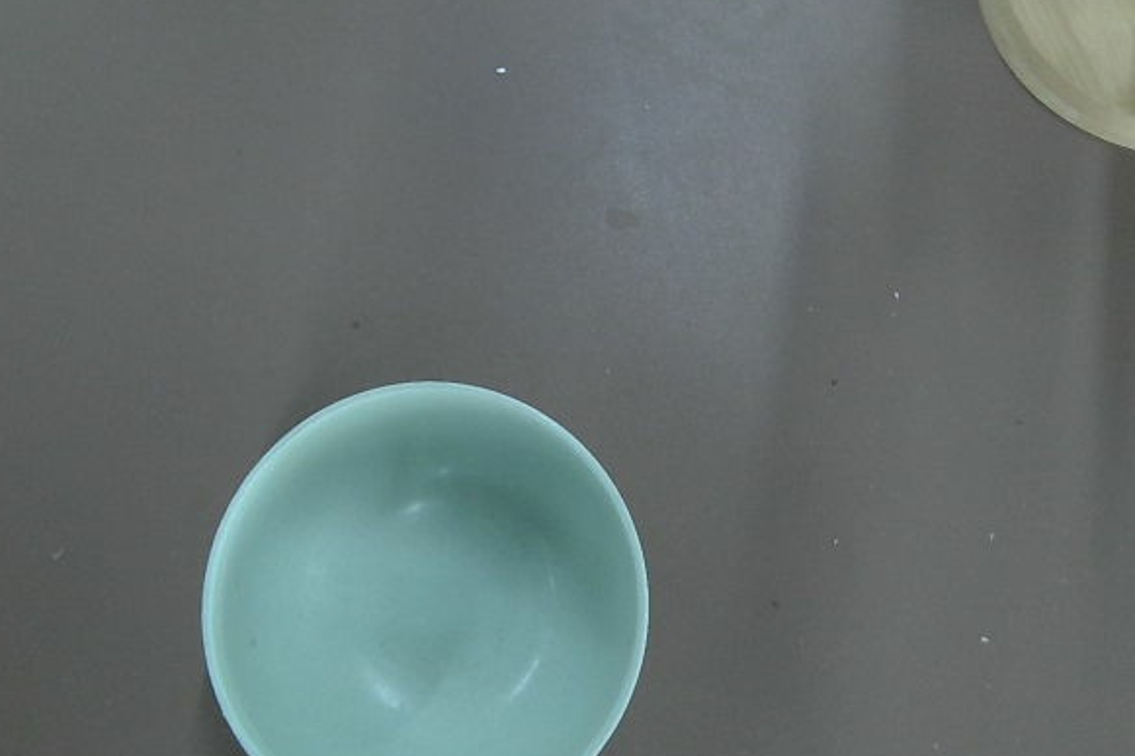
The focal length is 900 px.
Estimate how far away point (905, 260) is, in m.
0.353
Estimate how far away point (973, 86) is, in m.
0.369
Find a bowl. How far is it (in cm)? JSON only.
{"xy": [424, 594], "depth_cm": 32.3}
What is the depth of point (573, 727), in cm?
27.9
